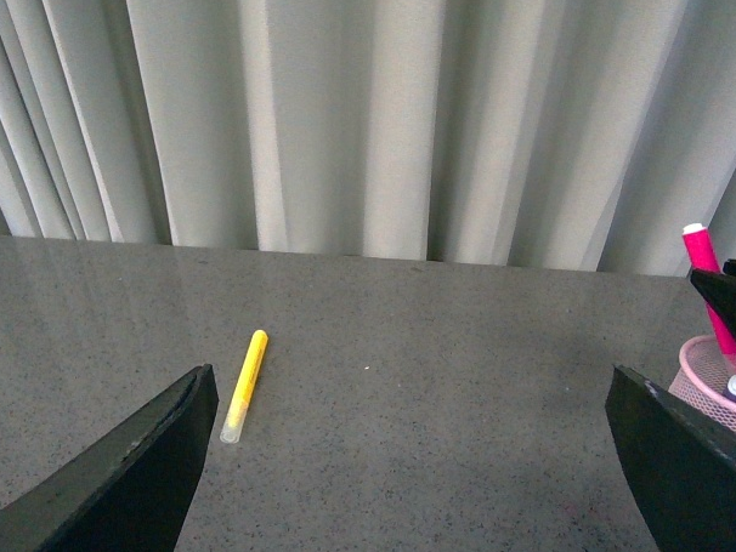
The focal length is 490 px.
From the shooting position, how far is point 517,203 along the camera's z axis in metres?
0.634

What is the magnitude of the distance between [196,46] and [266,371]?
0.373 m

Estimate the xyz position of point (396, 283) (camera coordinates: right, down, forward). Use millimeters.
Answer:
(36, 9, 619)

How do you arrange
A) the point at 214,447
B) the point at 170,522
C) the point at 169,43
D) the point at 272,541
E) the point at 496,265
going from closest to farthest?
the point at 170,522 < the point at 272,541 < the point at 214,447 < the point at 169,43 < the point at 496,265

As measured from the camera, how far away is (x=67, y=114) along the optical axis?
56.3 centimetres

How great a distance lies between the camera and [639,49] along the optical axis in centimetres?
52.4

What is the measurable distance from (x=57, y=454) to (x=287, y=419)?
0.589ft

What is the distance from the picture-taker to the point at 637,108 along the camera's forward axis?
55.2 centimetres

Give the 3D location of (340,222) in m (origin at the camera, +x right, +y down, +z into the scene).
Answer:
(-0.038, -0.074, 0.677)

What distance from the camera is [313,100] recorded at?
57.2cm

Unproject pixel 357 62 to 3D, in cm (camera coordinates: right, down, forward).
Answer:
(-1.2, -24.8, 56.5)

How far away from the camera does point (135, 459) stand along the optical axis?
0.229 ft

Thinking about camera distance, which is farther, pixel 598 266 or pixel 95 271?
pixel 598 266

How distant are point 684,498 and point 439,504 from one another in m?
0.303

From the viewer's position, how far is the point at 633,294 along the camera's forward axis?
624mm

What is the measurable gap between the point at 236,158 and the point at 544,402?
1.553ft

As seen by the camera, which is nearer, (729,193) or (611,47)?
(611,47)

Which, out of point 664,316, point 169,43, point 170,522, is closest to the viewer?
point 170,522

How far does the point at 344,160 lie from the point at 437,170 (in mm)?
122

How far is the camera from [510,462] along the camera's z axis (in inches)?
15.27

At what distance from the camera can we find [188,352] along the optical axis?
482 mm

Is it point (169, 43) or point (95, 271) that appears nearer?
point (169, 43)

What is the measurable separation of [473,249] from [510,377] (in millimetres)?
236
